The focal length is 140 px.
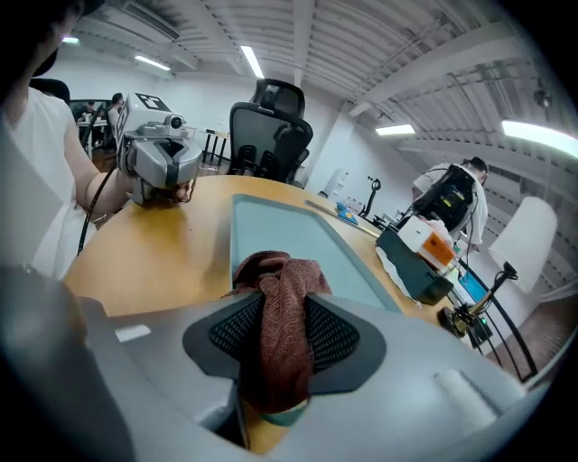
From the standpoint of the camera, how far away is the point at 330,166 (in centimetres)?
379.7

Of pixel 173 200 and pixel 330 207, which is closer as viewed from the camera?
pixel 173 200

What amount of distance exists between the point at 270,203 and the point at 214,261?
211 millimetres

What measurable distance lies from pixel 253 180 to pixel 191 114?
4.711m

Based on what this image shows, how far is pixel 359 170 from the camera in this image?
12.383 ft

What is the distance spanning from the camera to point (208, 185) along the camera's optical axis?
11.69 inches

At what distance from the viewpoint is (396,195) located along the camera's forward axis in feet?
12.884

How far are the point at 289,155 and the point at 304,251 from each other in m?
0.688

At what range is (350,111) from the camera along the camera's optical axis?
2.967m

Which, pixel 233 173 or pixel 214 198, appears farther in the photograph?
pixel 233 173

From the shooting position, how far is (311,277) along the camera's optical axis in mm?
106

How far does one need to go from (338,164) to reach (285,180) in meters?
3.645

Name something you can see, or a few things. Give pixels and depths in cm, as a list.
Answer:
- crumpled reddish-brown knitted cloth [277, 280]: 10.6 cm
- shallow grey-green rectangular tray [271, 222]: 26.9 cm

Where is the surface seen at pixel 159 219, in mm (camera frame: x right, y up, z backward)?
(-180, 10, -152)

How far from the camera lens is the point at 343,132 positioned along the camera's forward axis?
3328 mm

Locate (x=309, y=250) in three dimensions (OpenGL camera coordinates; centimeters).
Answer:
(4.0, -4.3, -24.1)

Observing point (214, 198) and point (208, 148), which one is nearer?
point (214, 198)

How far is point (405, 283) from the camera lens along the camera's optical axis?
25.9 centimetres
